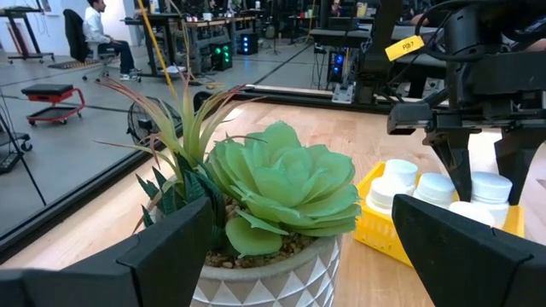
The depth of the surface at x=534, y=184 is 45.5 cm.
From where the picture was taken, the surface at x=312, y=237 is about 15.8 cm away.
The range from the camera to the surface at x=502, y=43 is 26.0 cm.
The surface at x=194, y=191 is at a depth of 13.8 cm.
